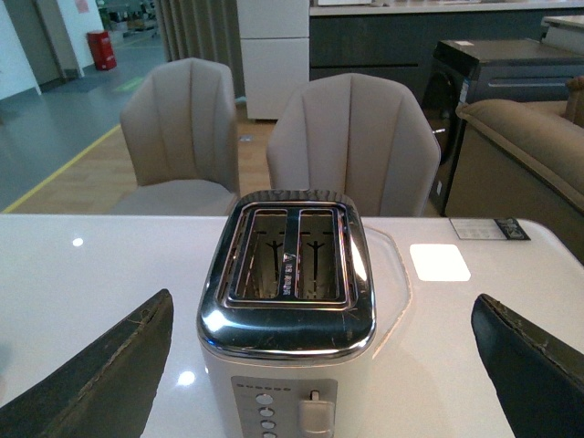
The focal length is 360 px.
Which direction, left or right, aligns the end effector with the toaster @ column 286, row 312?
left
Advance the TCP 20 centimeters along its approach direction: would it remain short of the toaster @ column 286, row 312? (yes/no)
no
